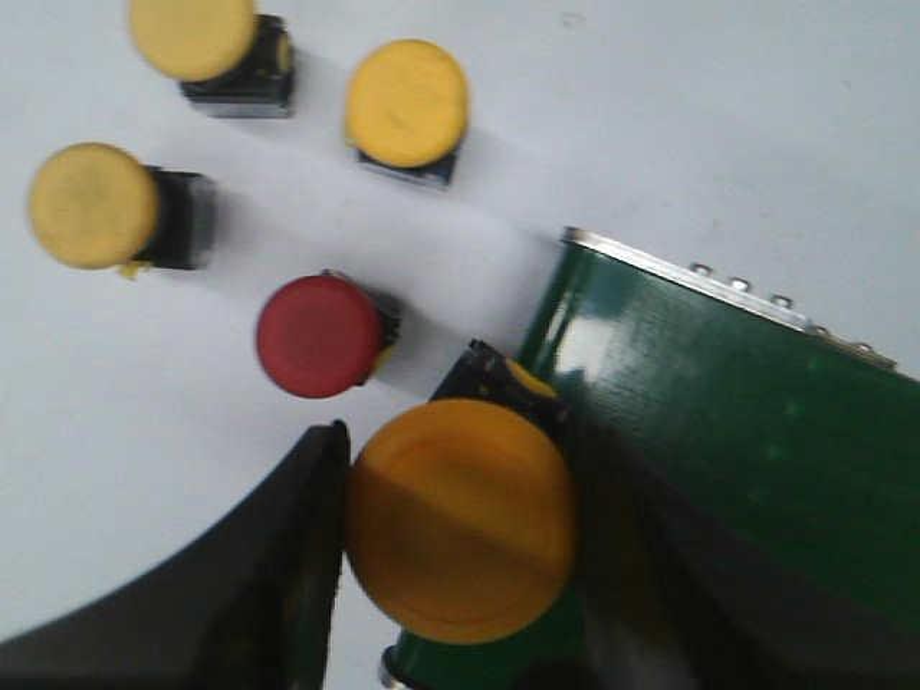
> Sweeping your gaze down the frame from its upper edge, which would you notice first, the red button at pixel (318, 334) or the yellow button at pixel (407, 111)?
the yellow button
> Would pulling the red button at pixel (318, 334) to the left bring it closer to the centre of the photo?
no
> If the red button at pixel (318, 334) were shoved to the left across the picture, would it head toward the middle or the edge?
the edge
